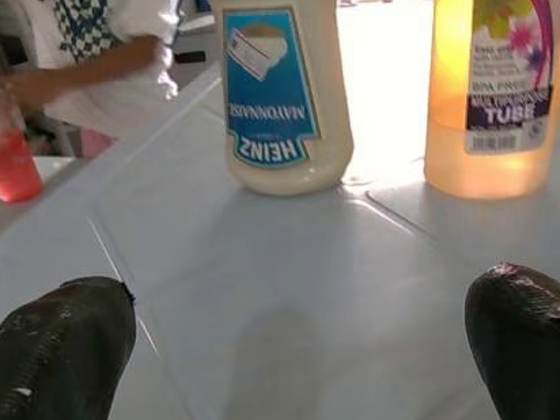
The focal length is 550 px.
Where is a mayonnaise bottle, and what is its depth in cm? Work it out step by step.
Position in the image: (279, 74)
Opposite edges: (221, 74), (341, 70)
Span in pixels = √((341 − 221)² + (74 − 70)²) = 120 px
Physical span ≈ 5.1 cm
Distance from the camera = focal length × physical span ÷ span in pixels = 550 × 5.1 ÷ 120 = 23.4 cm
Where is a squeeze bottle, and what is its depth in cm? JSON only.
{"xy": [504, 61], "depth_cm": 20.0}
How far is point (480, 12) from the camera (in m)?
0.196
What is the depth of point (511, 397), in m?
0.085
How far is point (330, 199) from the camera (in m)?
0.251
